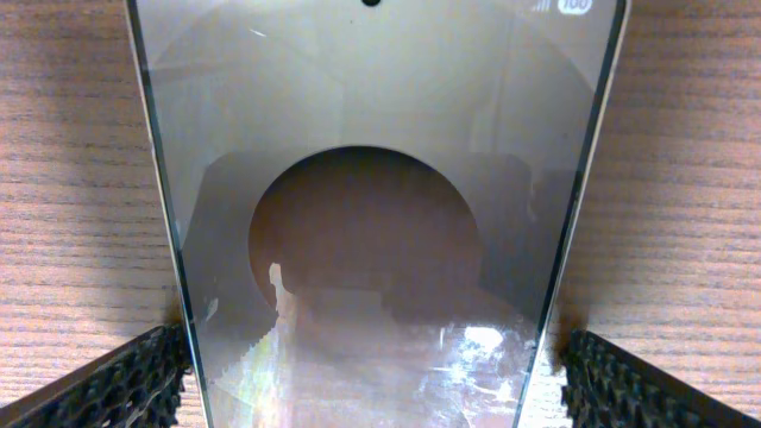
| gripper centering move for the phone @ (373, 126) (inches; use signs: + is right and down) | 0, -2 |
